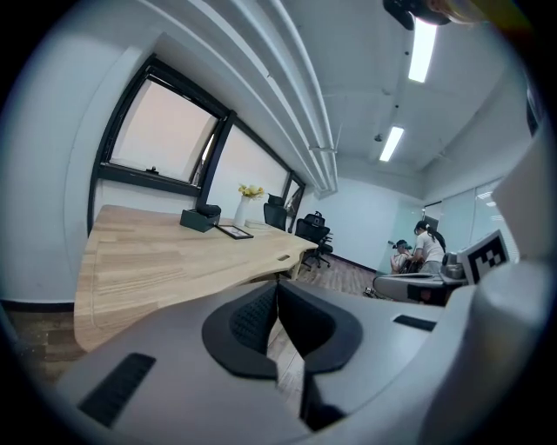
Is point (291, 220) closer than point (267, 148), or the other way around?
point (267, 148)

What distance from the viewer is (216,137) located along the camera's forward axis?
1072mm

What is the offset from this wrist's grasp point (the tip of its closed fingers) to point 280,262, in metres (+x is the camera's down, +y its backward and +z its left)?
(0.131, -0.446, -0.008)

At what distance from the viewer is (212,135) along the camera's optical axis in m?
1.086

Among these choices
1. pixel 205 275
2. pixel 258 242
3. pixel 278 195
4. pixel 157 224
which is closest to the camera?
pixel 205 275

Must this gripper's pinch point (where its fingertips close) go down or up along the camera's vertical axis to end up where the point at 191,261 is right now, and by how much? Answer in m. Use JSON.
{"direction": "down", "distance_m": 0.067}

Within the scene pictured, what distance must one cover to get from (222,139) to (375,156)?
409.1cm

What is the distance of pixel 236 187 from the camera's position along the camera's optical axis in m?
1.583

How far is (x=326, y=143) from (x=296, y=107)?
721 mm

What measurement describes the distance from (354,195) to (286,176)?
249.6 cm

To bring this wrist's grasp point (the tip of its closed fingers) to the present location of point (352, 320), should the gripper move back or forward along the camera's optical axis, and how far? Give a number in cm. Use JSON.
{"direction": "back", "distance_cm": 5.9}

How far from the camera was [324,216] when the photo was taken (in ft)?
13.251

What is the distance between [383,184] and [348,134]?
2.017 m

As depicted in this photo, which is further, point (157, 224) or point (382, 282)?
point (157, 224)

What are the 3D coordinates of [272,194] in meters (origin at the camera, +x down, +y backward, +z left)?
(-0.474, -2.388, 0.079)

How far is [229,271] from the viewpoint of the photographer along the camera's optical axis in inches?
14.09

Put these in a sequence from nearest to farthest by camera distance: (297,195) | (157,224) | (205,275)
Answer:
1. (205,275)
2. (157,224)
3. (297,195)

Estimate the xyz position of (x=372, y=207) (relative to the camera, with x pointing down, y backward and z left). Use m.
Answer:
(-0.386, -3.512, -2.913)

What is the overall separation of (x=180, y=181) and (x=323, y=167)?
8.196 ft

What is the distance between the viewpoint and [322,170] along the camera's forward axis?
2.749m

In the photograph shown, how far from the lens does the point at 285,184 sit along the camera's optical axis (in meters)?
2.671

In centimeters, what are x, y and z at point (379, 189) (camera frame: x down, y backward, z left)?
(-93.9, -344.2, -321.1)

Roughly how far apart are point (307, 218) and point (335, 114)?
89.59 inches

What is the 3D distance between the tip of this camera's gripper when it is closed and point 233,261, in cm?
36.9

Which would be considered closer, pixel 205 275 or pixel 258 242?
pixel 205 275

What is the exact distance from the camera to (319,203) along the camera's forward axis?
13.558 feet

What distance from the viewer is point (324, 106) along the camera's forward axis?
3.280 feet
